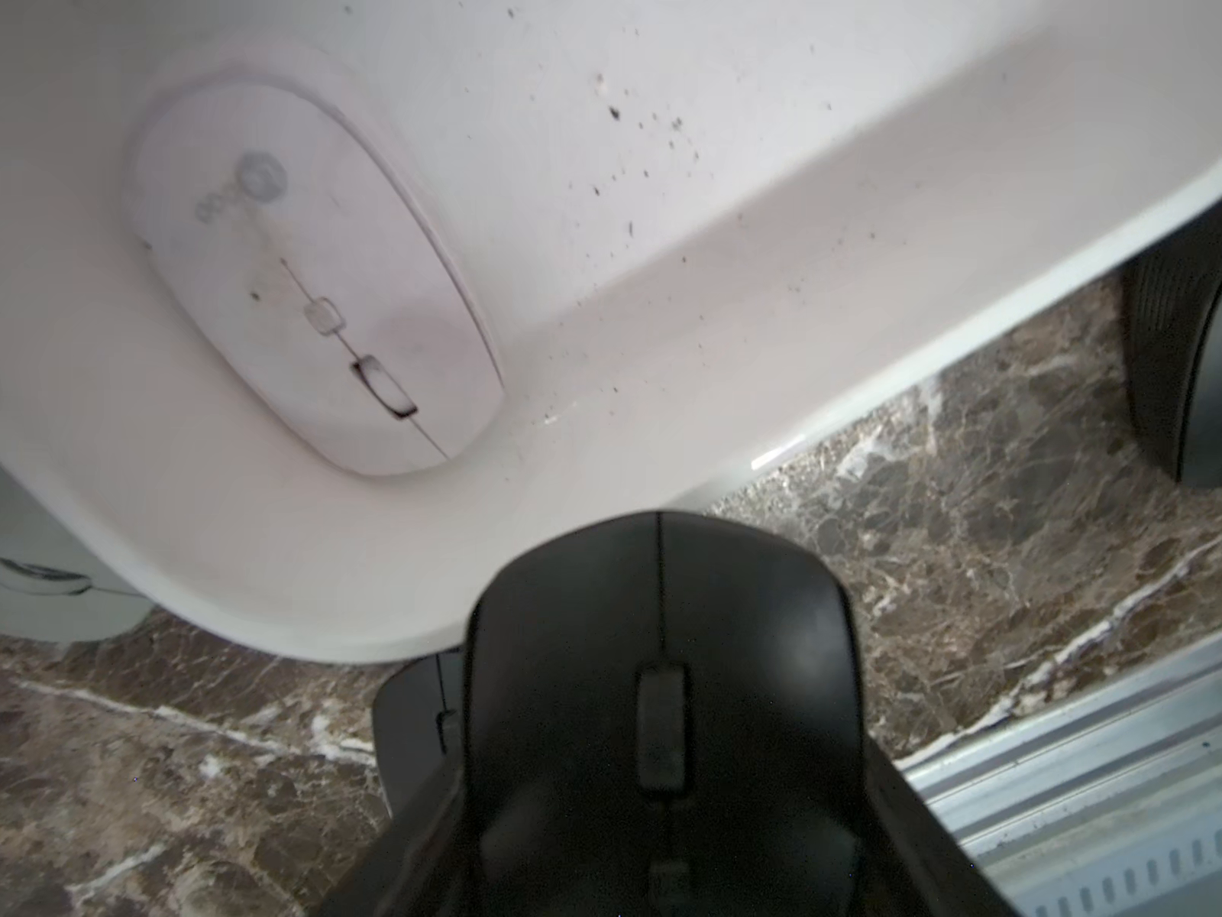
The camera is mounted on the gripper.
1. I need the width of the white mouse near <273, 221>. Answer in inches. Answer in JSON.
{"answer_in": 2.0}
